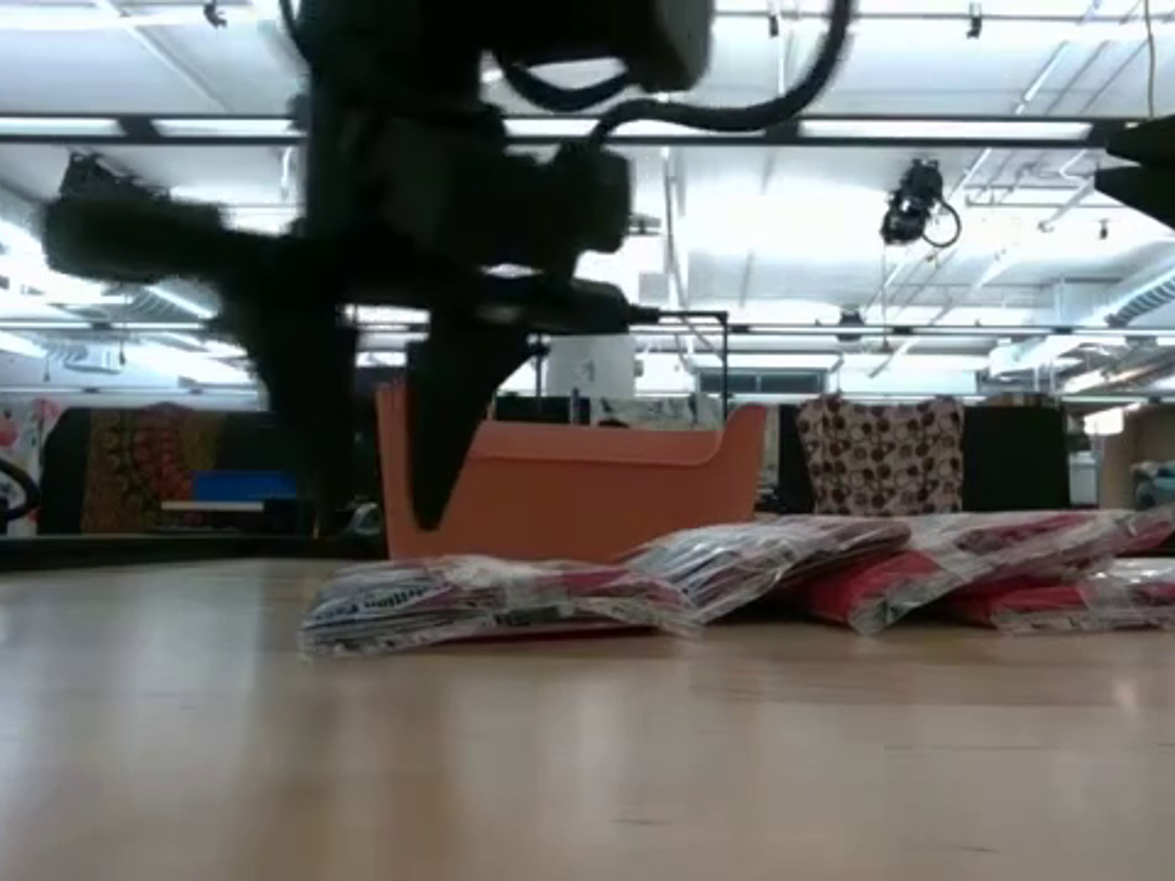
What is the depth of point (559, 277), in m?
0.230
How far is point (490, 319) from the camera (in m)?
0.290
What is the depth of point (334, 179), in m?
0.234
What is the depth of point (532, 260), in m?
0.221
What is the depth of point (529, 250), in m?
0.219
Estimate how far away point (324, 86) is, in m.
0.242
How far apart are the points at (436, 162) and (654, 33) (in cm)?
7.7
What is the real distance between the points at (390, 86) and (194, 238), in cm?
7.4
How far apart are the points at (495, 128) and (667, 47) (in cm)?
6.3
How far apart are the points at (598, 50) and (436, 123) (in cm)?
5.5
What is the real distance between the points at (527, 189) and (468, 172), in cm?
1.6
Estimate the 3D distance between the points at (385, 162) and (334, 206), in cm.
2.5
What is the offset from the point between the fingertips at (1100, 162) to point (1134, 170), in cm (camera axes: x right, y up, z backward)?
2.3, -0.1, -0.9
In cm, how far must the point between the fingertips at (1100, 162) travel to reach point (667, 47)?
28.7
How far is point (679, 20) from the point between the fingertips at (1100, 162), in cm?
29.0
